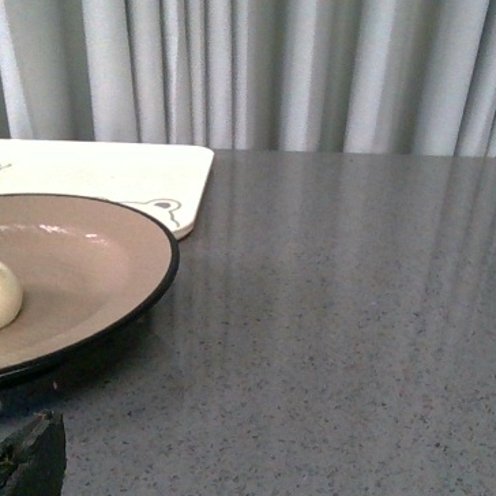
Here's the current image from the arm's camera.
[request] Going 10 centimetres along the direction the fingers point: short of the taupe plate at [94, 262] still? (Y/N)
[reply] Y.
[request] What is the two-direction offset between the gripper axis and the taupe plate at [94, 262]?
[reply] 9.6 centimetres to the left, 8.1 centimetres down.
